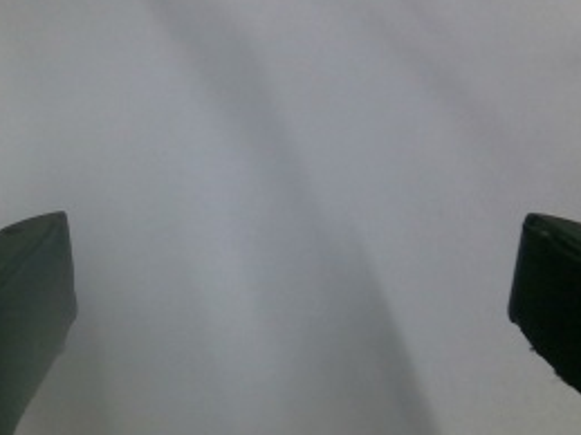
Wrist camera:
Which is at a greater distance from the camera, pixel (200,265) or pixel (14,272)? Reply in plain English.
Probably pixel (200,265).
I need to know which of pixel (514,350) and pixel (303,1) is farther from the camera. Reply in plain English.
Pixel (303,1) is more distant.
need distance pixel (14,272) to pixel (411,72)
Reply in plain English.
~15.8 cm
Depth reading at pixel (499,50)? Reply in plain English.
I'd say 19.0 cm.
How far off is pixel (411,72) from whoever took this picture? Reply in plain English.
Approximately 18.6 cm.
I'd like the distance from the camera to pixel (377,1). Reply in plain English.
Its depth is about 19.6 cm.
